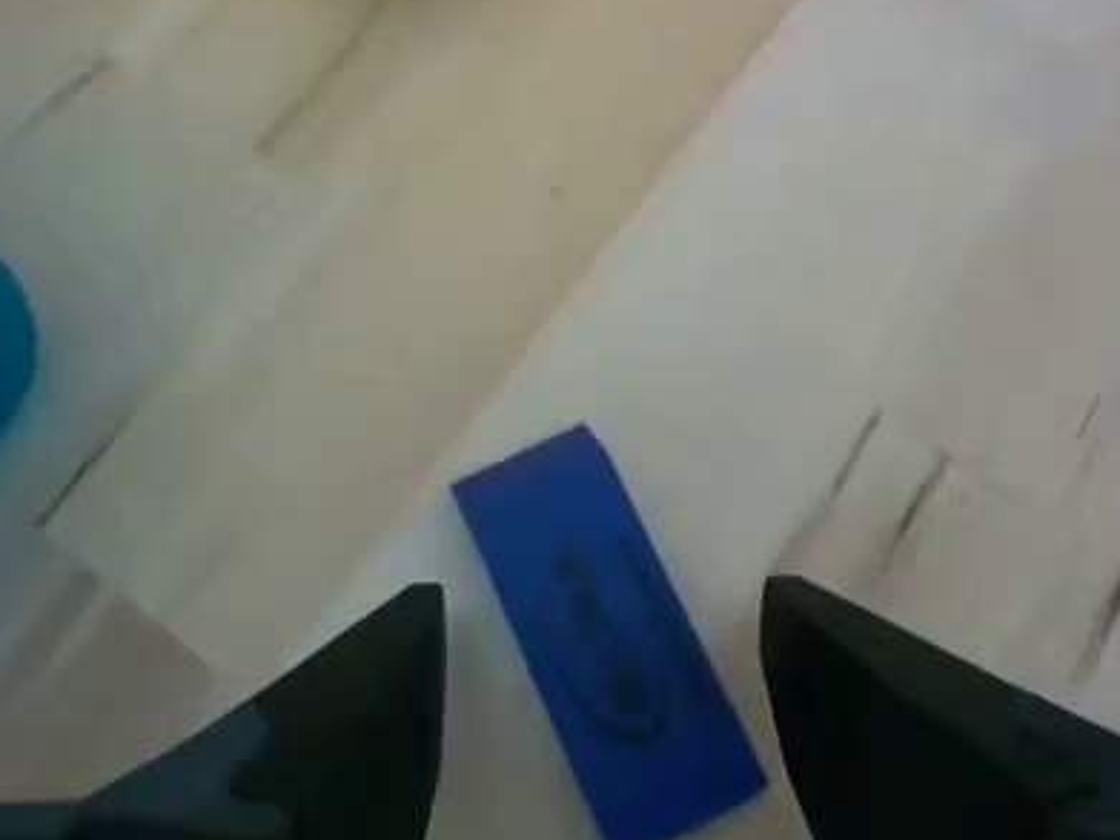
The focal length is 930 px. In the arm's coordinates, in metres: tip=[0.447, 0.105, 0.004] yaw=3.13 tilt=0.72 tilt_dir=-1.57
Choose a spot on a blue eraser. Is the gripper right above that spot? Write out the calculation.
Blue eraser: pixel (611, 646)
Spot straight below the gripper: (597, 626)
Offset right in the image ~ 0.001 m
Offset up in the image ~ -0.002 m
Image right, in the arm's axes = (cos(yaw), sin(yaw)) = (cos(3.13), sin(3.13)) = (-1.000, 0.012)
Image up, in the arm's axes = (-sin(yaw), cos(yaw)) = (-0.012, -1.000)
Move = offset right * image right + offset up * image up = 0.001 * (-1.000, 0.012) + (-0.002) * (-0.012, -1.000) = (-0.001, 0.002) m
Goal = tip + move = (0.447, 0.105) + (-0.001, 0.002) = (0.446, 0.107) m
Length of the move = sqrt((-0.001)**2 + 0.002**2) = 0.002 m
Lined up (within 0.02 m)? 0.002 < 0.02, so yes
